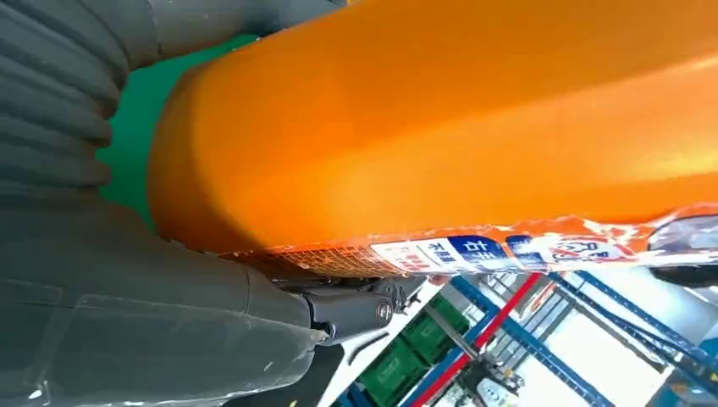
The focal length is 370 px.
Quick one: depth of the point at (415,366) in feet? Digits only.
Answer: 8
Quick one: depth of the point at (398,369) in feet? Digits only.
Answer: 8
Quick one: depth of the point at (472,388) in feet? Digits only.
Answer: 13
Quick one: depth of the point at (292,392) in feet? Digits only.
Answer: 2
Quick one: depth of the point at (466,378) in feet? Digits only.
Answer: 13
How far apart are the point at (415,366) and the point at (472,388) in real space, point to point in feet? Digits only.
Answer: 6
